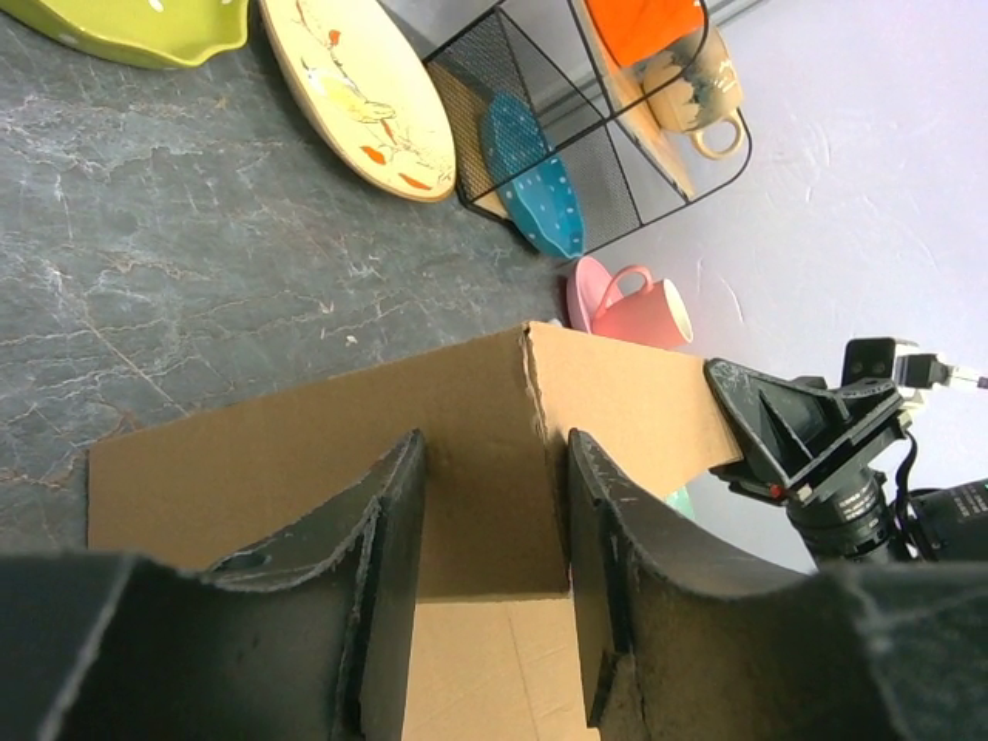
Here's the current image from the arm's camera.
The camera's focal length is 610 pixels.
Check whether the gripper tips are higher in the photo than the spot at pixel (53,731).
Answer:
yes
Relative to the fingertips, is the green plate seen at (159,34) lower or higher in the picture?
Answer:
higher
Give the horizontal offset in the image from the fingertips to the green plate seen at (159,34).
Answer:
left: 173 mm
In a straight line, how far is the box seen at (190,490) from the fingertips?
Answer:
105 mm
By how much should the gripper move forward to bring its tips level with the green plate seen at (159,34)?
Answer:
247 mm
